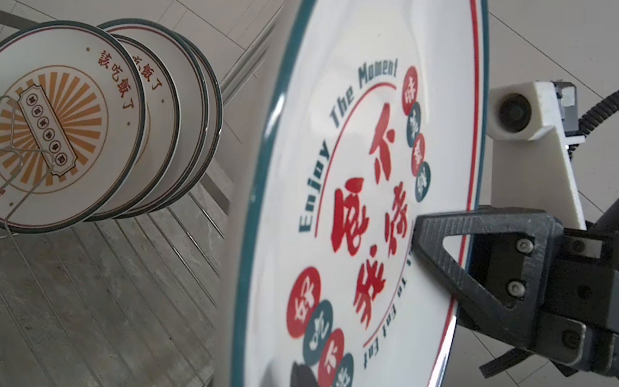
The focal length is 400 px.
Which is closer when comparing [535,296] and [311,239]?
[311,239]

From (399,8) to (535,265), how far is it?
0.15m

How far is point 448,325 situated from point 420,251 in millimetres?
53

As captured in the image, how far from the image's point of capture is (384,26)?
129mm

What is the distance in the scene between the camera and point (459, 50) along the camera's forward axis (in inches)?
7.24

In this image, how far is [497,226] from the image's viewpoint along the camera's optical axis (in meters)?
0.22

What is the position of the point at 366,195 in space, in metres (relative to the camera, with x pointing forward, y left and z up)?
(0.142, -0.019, 0.000)

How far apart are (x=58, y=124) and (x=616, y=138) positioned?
0.79m

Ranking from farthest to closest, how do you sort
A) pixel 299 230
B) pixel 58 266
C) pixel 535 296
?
pixel 58 266 → pixel 535 296 → pixel 299 230

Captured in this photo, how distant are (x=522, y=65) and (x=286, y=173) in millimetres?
760

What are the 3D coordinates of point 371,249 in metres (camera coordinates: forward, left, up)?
(0.154, -0.022, -0.019)

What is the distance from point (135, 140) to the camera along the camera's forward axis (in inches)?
12.48

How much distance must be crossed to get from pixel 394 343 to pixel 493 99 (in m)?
0.15

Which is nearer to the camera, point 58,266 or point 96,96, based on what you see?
point 96,96

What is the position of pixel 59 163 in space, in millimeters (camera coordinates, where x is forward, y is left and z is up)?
(324, 221, 24)

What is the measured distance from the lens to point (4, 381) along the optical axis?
264 mm

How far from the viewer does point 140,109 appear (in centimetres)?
32.0

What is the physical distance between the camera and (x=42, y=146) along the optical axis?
0.33m

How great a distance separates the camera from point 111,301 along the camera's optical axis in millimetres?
379

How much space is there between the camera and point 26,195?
0.31 m

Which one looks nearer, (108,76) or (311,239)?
(311,239)

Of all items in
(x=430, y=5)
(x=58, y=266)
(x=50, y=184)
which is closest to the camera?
(x=430, y=5)

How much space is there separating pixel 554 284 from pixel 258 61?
0.77 m
